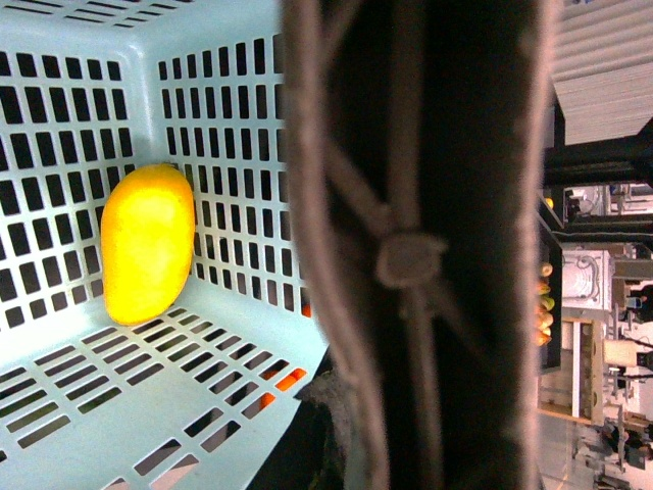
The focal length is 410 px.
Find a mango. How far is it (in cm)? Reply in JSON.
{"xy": [148, 244], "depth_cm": 28.3}
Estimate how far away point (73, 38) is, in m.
0.254
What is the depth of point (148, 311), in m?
0.305
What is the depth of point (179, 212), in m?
0.291
